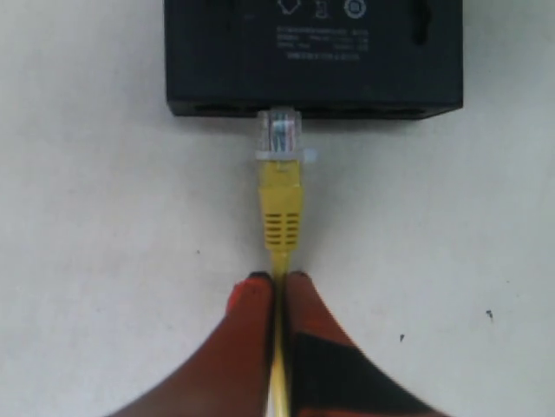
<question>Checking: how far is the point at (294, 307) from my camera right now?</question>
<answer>About 0.093 m.</answer>
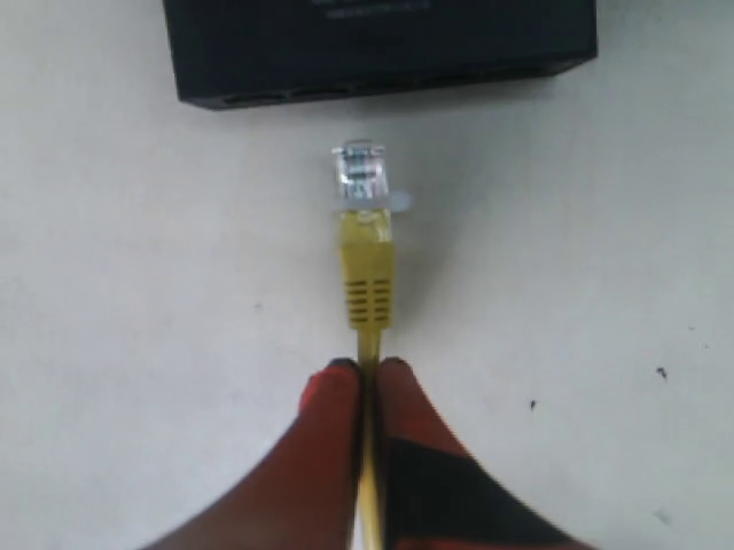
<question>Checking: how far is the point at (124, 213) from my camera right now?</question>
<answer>About 0.132 m.</answer>
